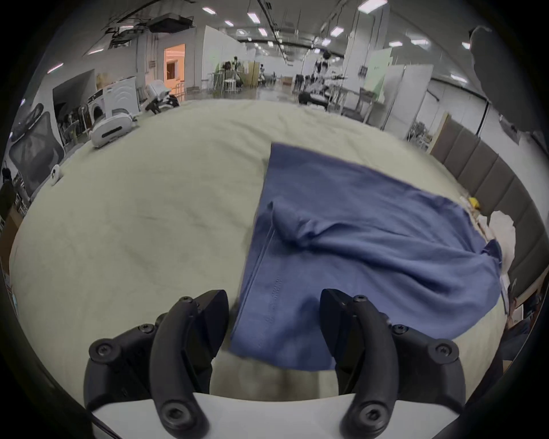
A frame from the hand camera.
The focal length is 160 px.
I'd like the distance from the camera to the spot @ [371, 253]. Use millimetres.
Roughly 154 millimeters.

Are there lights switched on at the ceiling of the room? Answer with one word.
Yes

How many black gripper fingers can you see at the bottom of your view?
Two fingers

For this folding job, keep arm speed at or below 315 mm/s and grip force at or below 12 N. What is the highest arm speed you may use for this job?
The highest arm speed allowed is 315 mm/s.

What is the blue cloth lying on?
The blue cloth is lying on the bed with the pale sheet.

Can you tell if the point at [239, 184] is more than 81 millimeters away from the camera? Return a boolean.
True

